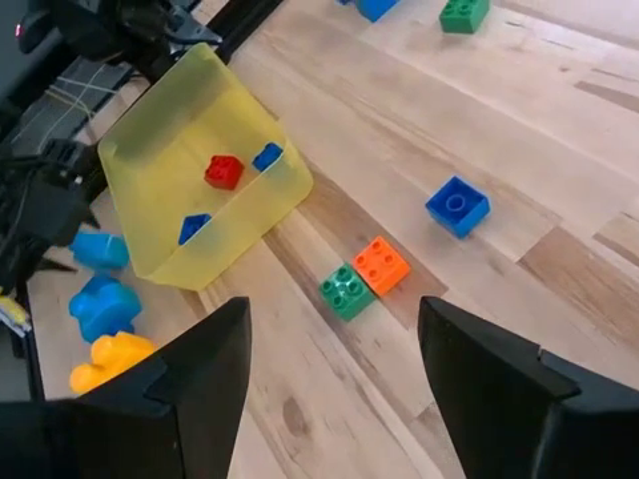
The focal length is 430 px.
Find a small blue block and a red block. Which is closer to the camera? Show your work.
Small blue block: at (458, 205), depth ≈ 32.4 cm
Red block: at (225, 170), depth ≈ 47.3 cm
Comparison: 32.4 < 47.3
Answer: small blue block
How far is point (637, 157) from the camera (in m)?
0.290
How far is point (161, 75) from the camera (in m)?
0.568
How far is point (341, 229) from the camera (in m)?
0.387
